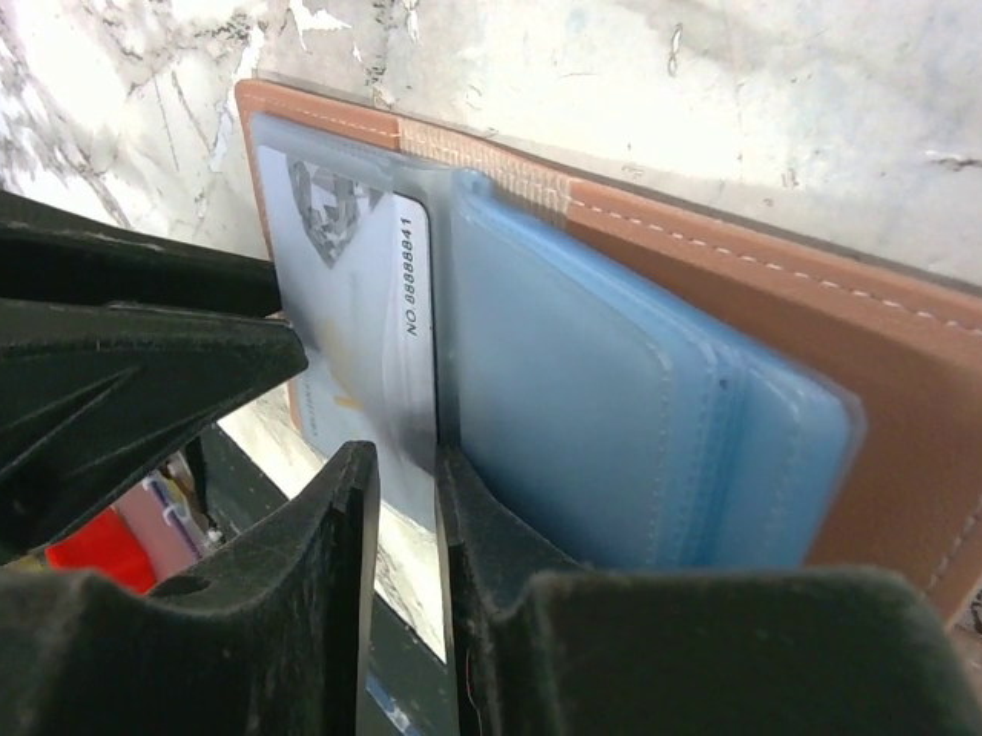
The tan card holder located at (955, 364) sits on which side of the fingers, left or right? Right, judging by the image.
